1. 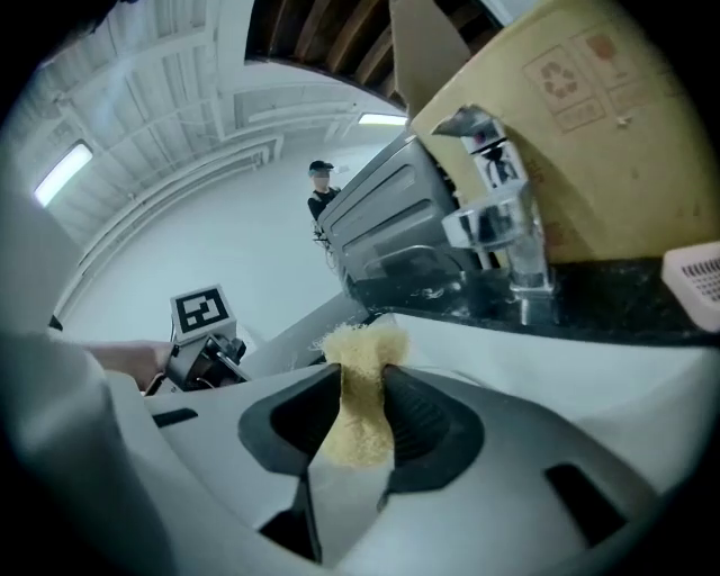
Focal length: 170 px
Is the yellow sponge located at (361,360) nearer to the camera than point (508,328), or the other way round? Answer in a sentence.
Between point (508,328) and the yellow sponge located at (361,360), the one that comes first in depth is the yellow sponge located at (361,360).
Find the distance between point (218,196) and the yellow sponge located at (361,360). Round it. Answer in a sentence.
The straight-line distance between point (218,196) and the yellow sponge located at (361,360) is 100 inches.
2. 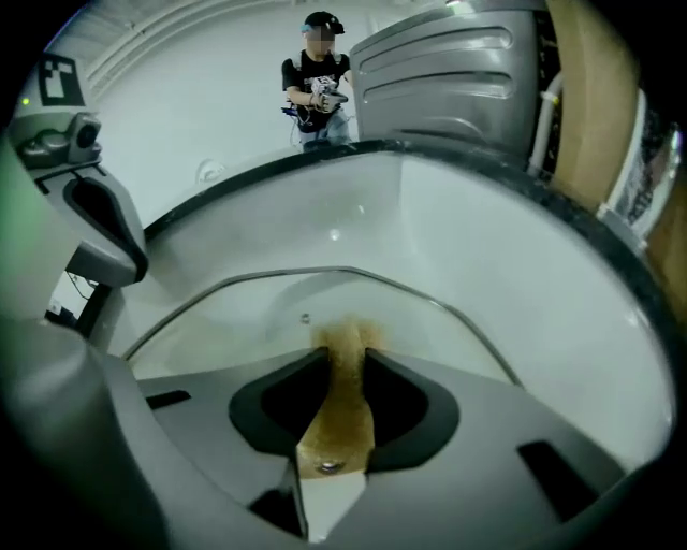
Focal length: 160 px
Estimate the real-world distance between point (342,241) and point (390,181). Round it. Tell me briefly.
Straight-line distance, point (342,241) to point (390,181): 4 inches.
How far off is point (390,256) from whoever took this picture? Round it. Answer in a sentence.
As far as I can tell, point (390,256) is 7 inches from the camera.
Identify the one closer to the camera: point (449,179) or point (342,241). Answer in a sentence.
Comparing point (449,179) and point (342,241), the smaller distance from the camera belongs to point (449,179).
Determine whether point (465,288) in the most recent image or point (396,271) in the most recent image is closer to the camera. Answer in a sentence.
Comparing point (465,288) in the most recent image and point (396,271) in the most recent image, the smaller distance from the camera belongs to point (465,288) in the most recent image.
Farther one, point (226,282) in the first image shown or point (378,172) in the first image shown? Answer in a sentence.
Of point (226,282) in the first image shown and point (378,172) in the first image shown, the one farther from the camera is point (226,282) in the first image shown.
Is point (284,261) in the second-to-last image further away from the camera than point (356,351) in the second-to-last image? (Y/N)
Y
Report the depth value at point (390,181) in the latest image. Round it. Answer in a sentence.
The depth of point (390,181) in the latest image is 7 inches.
